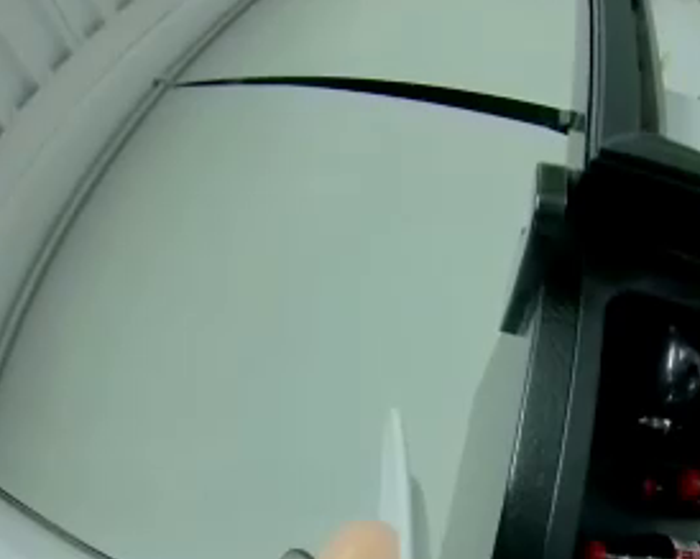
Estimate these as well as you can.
The range from the camera to the surface at (555, 126) is 1.4 meters.
Between the surface at (295, 544) and the surface at (108, 213), the object deeper in the scene is the surface at (108, 213).
The estimated depth of the surface at (328, 310) from the camera is 1.0 meters.
